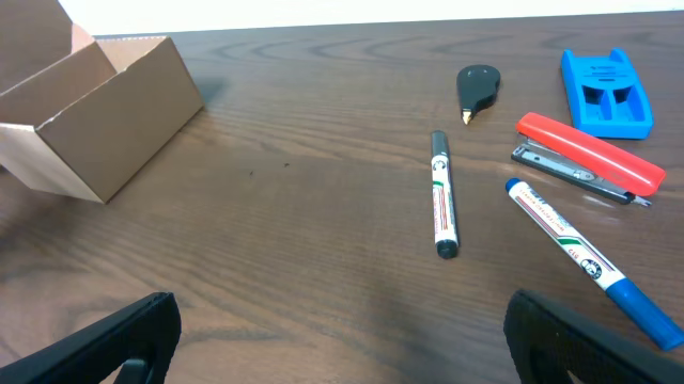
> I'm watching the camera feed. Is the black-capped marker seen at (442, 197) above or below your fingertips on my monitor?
above
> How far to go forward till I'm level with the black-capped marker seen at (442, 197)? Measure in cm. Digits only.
17.6
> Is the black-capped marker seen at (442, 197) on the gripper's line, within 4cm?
nope
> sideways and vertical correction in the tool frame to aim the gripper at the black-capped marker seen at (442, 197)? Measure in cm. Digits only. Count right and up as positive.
(8.1, -4.8)
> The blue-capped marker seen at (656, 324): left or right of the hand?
right
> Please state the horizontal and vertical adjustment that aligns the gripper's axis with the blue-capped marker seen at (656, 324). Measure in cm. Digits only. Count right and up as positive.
(17.2, -7.3)
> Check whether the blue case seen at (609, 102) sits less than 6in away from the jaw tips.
nope
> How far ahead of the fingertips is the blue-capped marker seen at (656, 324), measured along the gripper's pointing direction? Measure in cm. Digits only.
6.9
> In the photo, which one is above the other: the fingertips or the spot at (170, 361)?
the fingertips
